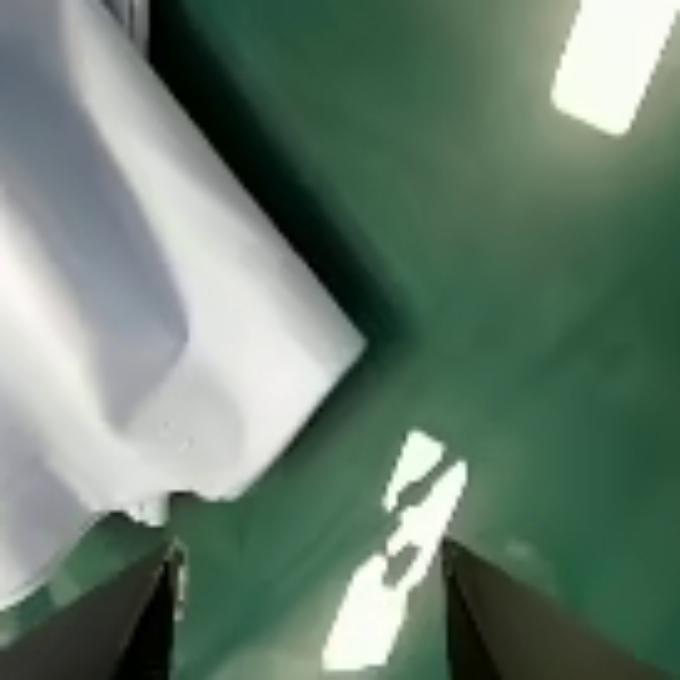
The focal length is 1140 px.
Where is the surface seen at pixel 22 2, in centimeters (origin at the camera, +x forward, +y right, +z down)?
(21.8, -6.1, -6.5)

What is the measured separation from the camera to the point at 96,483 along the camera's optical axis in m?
0.265

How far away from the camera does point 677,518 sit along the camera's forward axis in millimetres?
207

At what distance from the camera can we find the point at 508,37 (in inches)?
7.46

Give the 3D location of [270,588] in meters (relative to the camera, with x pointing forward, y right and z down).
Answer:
(0.284, -0.017, 0.063)

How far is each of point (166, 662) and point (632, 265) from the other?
9.9 cm

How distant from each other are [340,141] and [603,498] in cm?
8.3

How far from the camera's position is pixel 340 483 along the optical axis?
25.4 centimetres

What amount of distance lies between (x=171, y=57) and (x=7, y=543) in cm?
12.3

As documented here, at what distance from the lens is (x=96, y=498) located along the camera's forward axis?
0.270 metres

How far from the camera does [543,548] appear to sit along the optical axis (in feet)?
0.748

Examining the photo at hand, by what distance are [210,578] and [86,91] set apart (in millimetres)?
136

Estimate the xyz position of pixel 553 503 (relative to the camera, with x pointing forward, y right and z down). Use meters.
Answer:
(0.222, 0.041, 0.032)

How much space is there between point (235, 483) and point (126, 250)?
0.055 meters

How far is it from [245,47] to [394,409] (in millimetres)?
78

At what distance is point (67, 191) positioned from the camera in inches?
8.91

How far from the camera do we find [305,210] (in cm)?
22.7

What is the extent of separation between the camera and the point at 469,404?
22.4 cm
